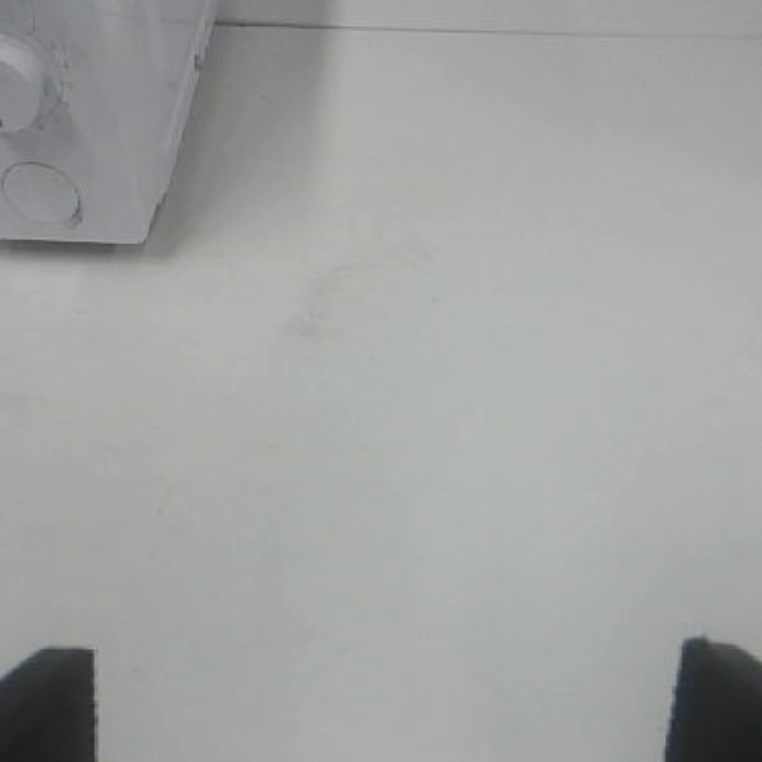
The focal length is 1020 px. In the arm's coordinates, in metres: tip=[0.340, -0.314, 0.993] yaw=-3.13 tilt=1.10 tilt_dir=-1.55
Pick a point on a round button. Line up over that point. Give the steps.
Round button: at (39, 193)
Going straight down, the gripper lands: below the image
Gap right in the image ≈ -0.156 m
Gap up in the image ≈ 0.357 m
Image right, in the arm's axes = (cos(yaw), sin(yaw)) = (cos(-3.13), sin(-3.13)) = (-1.000, -0.012)
Image up, in the arm's axes = (-sin(yaw), cos(yaw)) = (0.012, -1.000)
Move = gap right · image right + gap up · image up = -0.156 · (-1.000, -0.012) + 0.357 · (0.012, -1.000) = (0.160, -0.355) m
Target = tip + move = (0.340, -0.314) + (0.160, -0.355) = (0.500, -0.669) m
Length of the move = √(0.160² + (-0.355)²) = 0.389 m
Lined up to begin with (within 0.02 m)? 0.389 ≥ 0.02, so no
